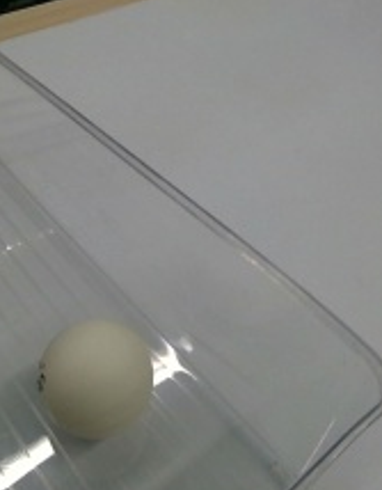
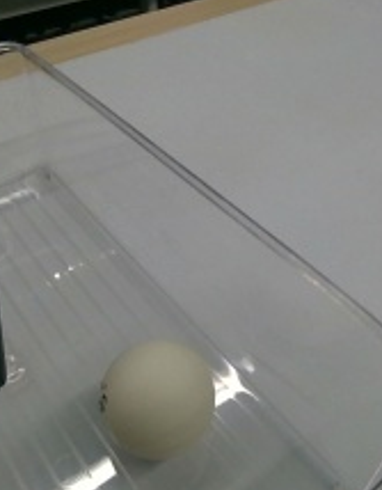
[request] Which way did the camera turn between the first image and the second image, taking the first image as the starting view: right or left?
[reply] left
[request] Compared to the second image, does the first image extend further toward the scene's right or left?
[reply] right
